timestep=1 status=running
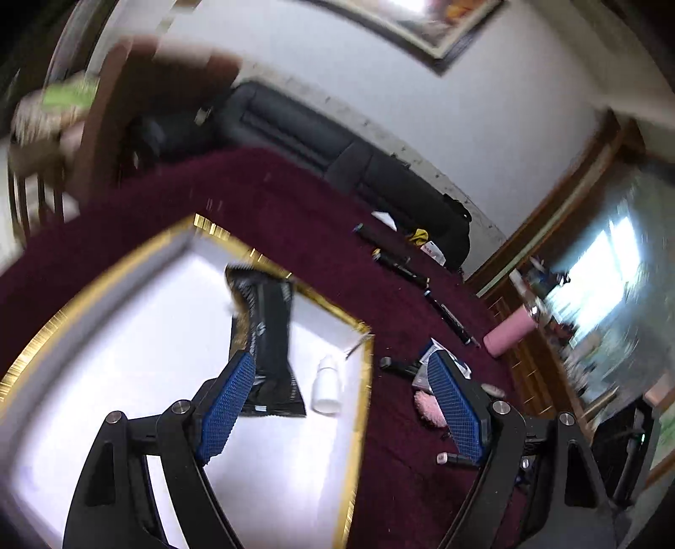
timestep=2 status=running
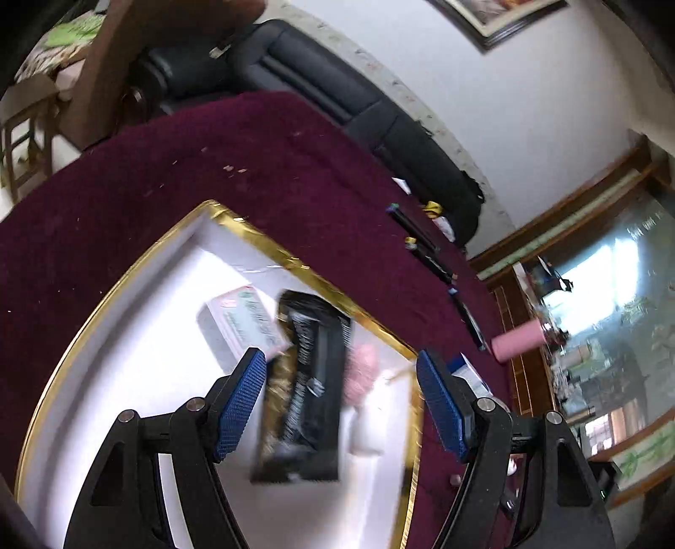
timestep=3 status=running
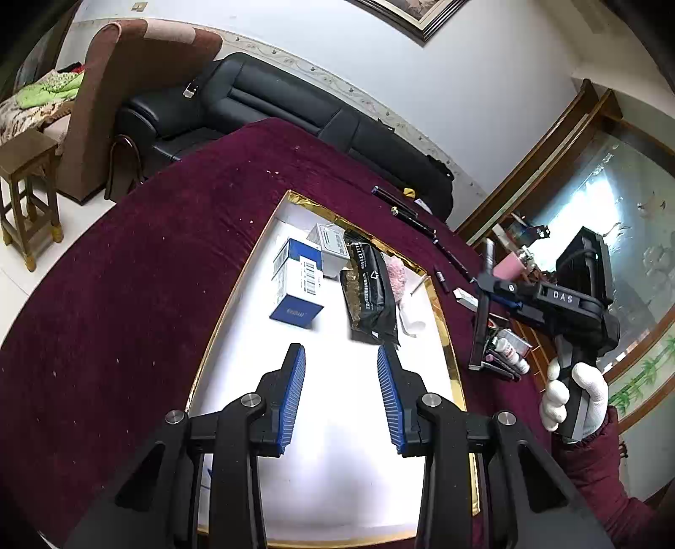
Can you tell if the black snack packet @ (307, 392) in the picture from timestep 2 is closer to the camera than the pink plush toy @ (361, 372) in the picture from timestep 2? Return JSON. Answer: {"result": true}
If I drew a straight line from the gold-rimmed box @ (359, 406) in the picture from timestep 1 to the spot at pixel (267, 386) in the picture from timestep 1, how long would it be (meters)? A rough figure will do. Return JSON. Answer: {"result_m": 0.08}
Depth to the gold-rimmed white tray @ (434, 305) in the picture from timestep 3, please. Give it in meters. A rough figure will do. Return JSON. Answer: {"result_m": 0.32}
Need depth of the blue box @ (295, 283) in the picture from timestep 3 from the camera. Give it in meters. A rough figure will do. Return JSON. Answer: {"result_m": 0.20}
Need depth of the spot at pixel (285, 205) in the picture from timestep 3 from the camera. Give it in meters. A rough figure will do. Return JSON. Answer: {"result_m": 0.29}
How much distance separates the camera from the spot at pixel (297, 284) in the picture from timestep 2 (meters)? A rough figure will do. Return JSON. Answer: {"result_m": 0.18}
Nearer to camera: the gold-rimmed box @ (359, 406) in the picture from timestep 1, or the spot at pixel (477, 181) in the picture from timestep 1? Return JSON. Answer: {"result": "gold-rimmed box @ (359, 406) in the picture from timestep 1"}
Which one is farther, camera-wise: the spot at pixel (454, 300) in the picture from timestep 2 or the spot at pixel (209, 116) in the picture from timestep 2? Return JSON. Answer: {"result": "spot at pixel (454, 300) in the picture from timestep 2"}
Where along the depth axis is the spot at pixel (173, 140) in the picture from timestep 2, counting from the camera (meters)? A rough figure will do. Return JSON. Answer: {"result_m": 0.19}
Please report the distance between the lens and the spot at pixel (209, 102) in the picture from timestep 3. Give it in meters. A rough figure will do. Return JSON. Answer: {"result_m": 1.03}
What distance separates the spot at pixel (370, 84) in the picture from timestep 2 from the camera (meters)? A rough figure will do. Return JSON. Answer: {"result_m": 1.06}
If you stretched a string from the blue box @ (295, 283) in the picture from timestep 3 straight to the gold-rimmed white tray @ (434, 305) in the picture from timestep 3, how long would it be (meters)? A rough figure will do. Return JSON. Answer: {"result_m": 0.20}
